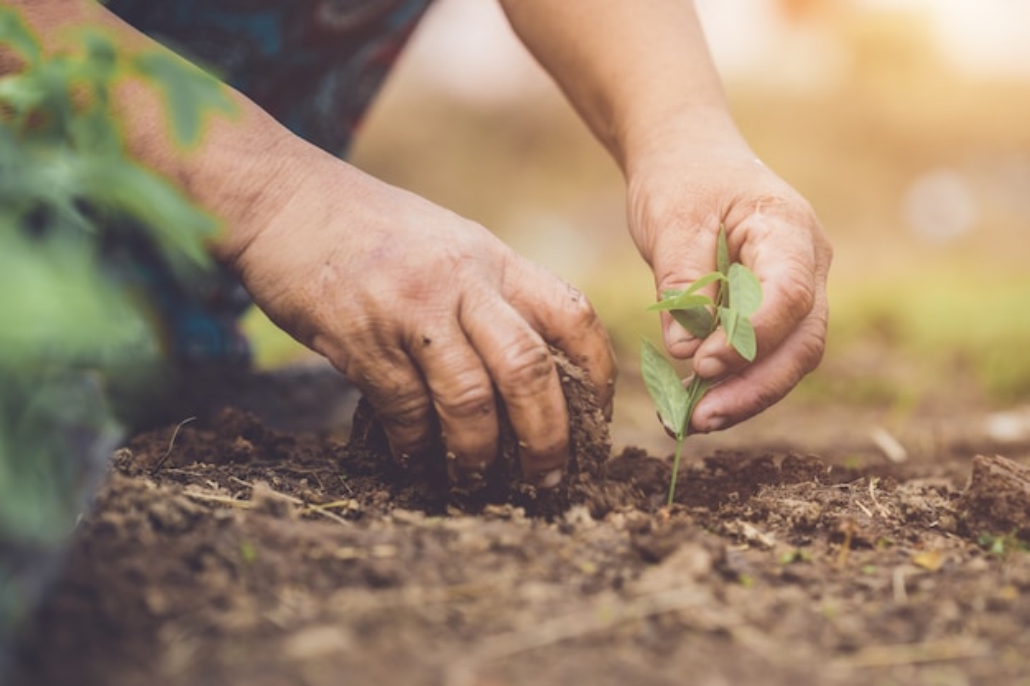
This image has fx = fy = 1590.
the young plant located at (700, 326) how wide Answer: approx. 2.0 inches
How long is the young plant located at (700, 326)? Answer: approx. 4.9 inches
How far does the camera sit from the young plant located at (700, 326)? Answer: approx. 28.4 inches
